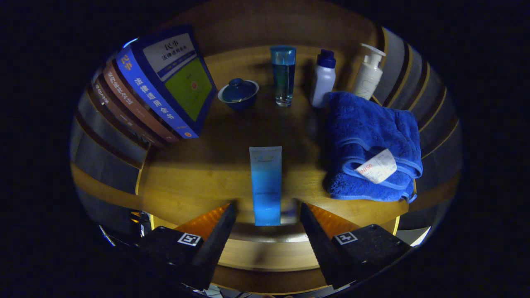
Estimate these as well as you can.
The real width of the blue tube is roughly 3.5 centimeters.
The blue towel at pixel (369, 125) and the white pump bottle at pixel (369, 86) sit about 12.7 centimeters from each other.
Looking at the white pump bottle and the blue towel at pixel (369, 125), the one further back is the white pump bottle.
